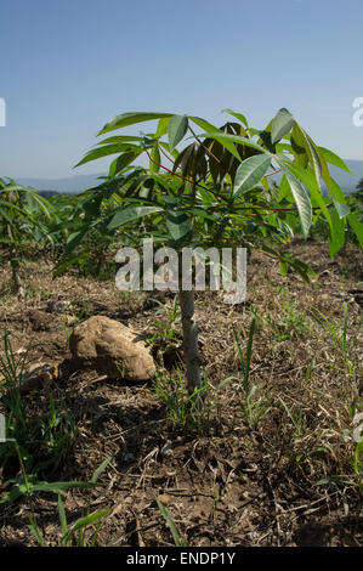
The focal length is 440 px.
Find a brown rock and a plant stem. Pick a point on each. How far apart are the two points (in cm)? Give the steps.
Brown rock: pixel (111, 350), depth ≈ 85.2 cm
Plant stem: pixel (189, 334), depth ≈ 72.4 cm
Offset across the image ≈ 15.6 cm
Depth offset = 85.2 - 72.4 = 12.8 cm
Straight-line distance = sqrt(offset across the image^2 + depth offset^2) = sqrt(15.6^2 + 12.8^2) = 20.2 cm
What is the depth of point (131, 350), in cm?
85.5
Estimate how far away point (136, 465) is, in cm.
70.0
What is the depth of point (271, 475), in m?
0.671
